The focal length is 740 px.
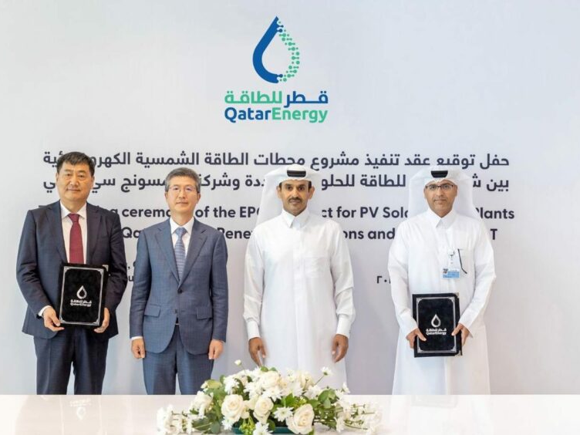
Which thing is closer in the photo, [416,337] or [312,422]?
[312,422]

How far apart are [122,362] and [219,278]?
1.16 m

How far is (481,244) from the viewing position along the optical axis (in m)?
4.75

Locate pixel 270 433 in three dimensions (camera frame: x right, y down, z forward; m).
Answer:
(-0.06, 0.62, 2.10)

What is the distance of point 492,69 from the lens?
5218 millimetres

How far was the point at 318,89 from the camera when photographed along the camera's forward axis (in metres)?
5.18

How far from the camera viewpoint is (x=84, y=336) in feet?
14.6

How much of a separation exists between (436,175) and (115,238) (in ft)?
6.79

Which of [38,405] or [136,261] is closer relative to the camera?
[38,405]

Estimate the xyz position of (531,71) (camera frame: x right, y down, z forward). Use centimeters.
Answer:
(170, -103, 522)

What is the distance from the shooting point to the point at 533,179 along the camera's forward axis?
17.1 feet

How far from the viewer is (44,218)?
4.50 metres

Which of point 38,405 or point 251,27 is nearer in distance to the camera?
point 38,405

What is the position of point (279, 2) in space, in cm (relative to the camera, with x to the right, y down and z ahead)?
(-7, -151, 519)

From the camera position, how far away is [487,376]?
4750 millimetres

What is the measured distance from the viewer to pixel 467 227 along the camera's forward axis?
4.78 meters

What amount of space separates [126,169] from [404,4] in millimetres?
2277

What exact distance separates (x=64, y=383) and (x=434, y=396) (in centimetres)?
258

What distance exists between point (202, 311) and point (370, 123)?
182cm

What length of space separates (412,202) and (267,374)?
3.04 m

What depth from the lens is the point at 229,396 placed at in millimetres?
2095
